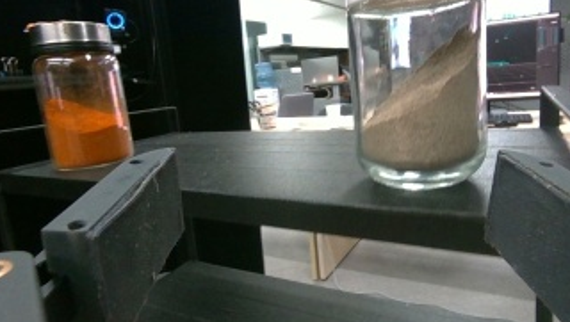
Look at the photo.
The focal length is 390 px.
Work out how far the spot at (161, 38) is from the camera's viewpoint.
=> It's 1352 millimeters away.
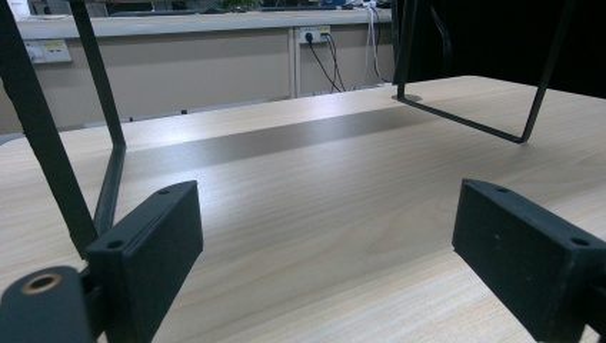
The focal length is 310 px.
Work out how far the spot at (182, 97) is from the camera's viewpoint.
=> It's 1245 millimeters away.
